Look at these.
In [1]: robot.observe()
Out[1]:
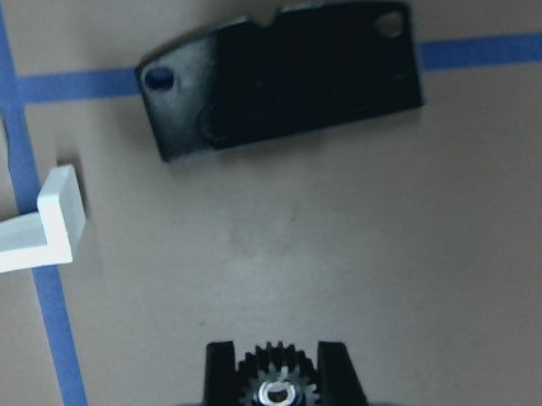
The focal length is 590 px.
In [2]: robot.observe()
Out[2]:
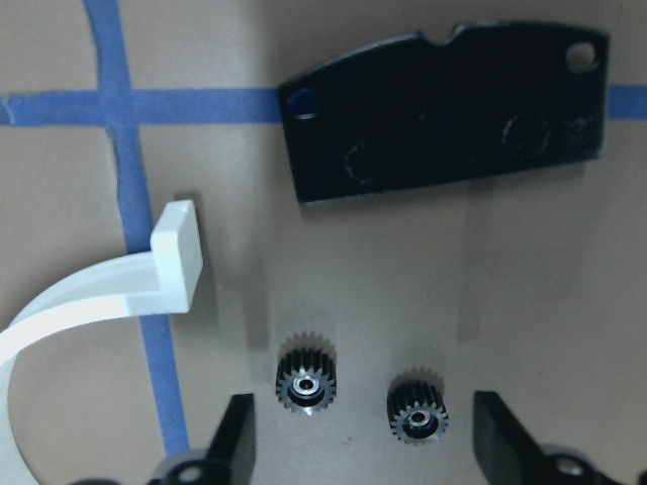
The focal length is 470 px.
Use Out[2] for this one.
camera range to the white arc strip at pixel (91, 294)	13.8 cm
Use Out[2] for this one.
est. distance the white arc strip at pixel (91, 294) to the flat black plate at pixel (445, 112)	11.5 cm
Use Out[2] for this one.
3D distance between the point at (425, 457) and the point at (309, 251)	10.4 cm
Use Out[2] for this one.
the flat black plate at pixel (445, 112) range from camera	12.9 cm
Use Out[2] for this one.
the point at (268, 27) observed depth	13.0 cm
